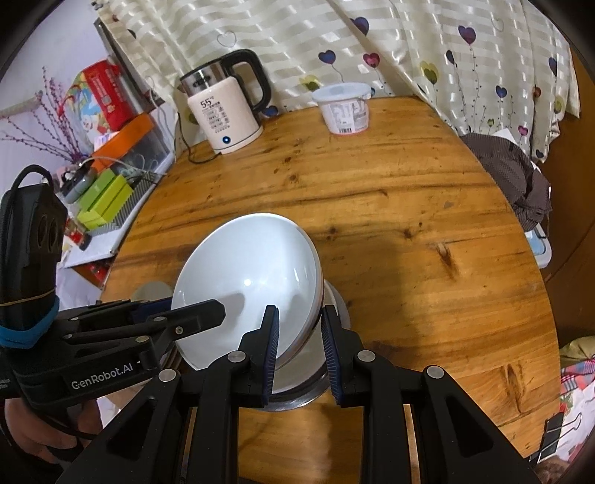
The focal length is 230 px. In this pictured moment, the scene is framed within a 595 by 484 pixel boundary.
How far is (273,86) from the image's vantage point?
1.617 feet

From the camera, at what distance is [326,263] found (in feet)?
0.825

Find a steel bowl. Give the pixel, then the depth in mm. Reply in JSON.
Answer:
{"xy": [298, 395], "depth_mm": 143}

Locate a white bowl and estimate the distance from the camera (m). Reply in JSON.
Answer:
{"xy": [245, 283], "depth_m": 0.181}

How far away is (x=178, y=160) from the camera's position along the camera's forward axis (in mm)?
643

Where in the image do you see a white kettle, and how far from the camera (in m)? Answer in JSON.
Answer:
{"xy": [223, 112], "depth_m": 0.431}

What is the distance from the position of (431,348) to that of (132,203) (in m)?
0.768

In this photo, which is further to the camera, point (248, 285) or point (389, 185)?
point (389, 185)

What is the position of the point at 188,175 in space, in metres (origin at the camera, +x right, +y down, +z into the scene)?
(-0.281, -0.202, 0.523)

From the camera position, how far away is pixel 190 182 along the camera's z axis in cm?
49.2

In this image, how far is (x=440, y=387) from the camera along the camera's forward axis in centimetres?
5.6

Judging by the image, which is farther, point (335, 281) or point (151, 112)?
point (151, 112)

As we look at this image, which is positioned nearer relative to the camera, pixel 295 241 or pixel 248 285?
pixel 295 241

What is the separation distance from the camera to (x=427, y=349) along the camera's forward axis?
16.6 centimetres

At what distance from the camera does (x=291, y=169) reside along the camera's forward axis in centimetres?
37.9

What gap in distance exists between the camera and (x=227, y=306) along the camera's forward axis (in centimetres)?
17.4

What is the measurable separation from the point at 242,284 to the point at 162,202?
0.447 metres

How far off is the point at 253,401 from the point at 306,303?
0.084 meters

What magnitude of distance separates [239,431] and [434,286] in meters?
0.239

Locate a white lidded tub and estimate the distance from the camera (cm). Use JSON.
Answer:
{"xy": [346, 108], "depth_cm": 34.6}

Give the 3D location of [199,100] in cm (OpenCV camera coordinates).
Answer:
(-22.0, -34.4, 39.8)
